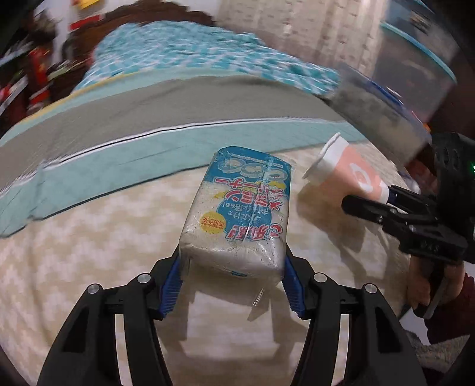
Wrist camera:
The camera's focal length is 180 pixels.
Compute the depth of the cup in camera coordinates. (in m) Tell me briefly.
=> I'd estimate 0.135 m.
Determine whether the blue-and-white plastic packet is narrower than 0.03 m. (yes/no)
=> no
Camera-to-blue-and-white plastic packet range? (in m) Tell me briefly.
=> Close to 0.108 m.
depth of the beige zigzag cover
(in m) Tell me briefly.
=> It's roughly 0.112 m from the lens.
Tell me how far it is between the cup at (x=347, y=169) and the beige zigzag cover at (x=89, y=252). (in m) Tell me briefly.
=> 0.233 m
